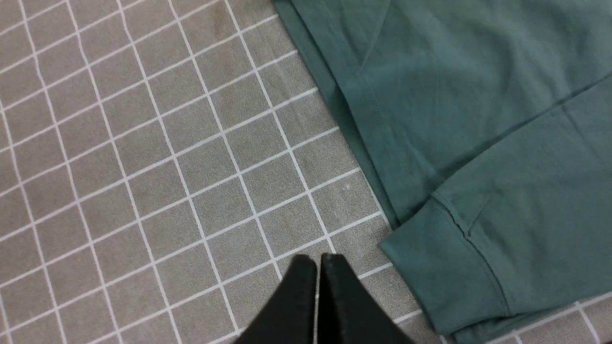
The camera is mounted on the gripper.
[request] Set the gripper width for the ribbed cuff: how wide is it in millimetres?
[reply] 56 millimetres
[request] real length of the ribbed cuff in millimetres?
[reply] 86 millimetres
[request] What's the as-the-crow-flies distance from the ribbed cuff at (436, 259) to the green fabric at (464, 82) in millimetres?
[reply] 143 millimetres
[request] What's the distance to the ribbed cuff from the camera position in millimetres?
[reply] 322 millimetres
